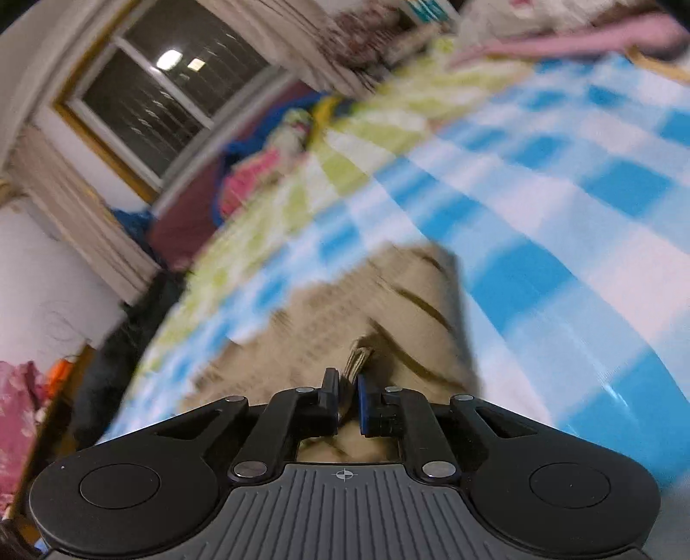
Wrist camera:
What's the z-distance of the spot at pixel (x=293, y=72) from the camera, in centimeters? Answer: 161.4
does the spot at pixel (x=314, y=123) sit closer to the lens than the spot at pixel (x=428, y=240) does
Return a boolean. Answer: False
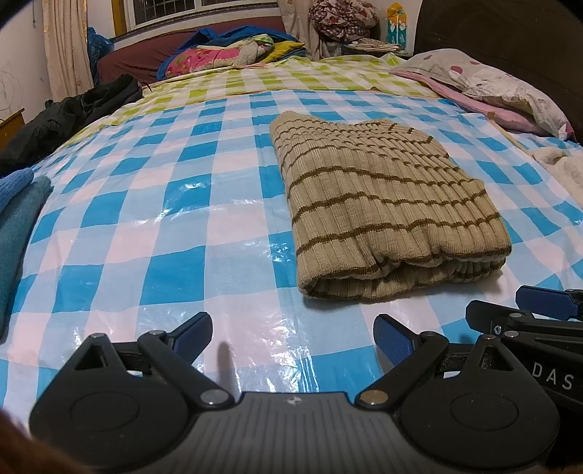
What's the z-distance of the spot at pixel (x=135, y=145) from the camera, in centimeters? Answer: 41.0
does the spot at pixel (x=211, y=349) sit closer to the lens than the spot at pixel (x=235, y=68) does
Return a boolean. Answer: True
